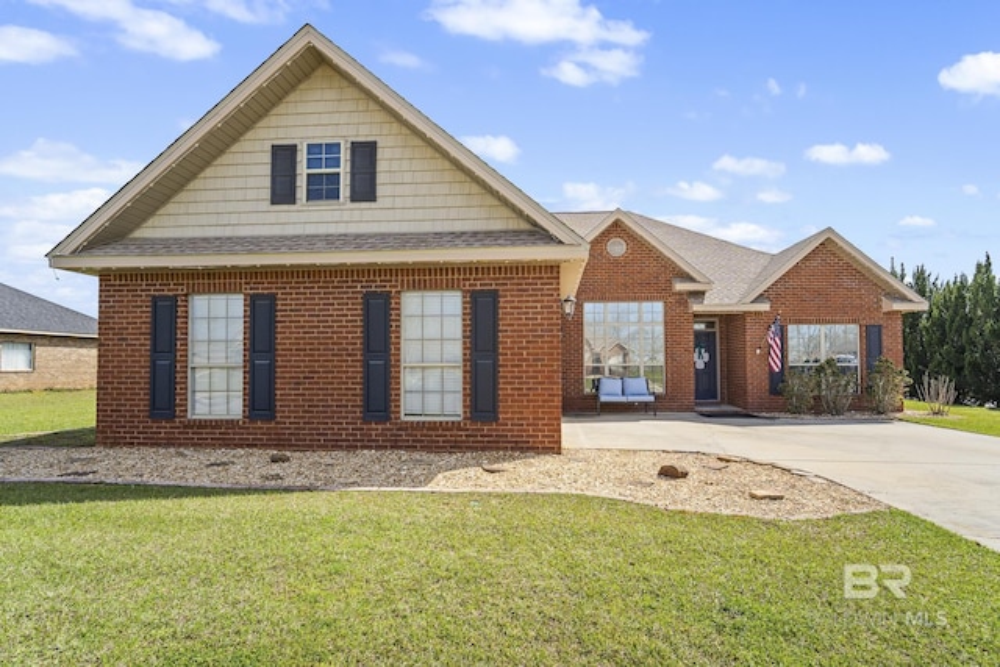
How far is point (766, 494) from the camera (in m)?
6.863
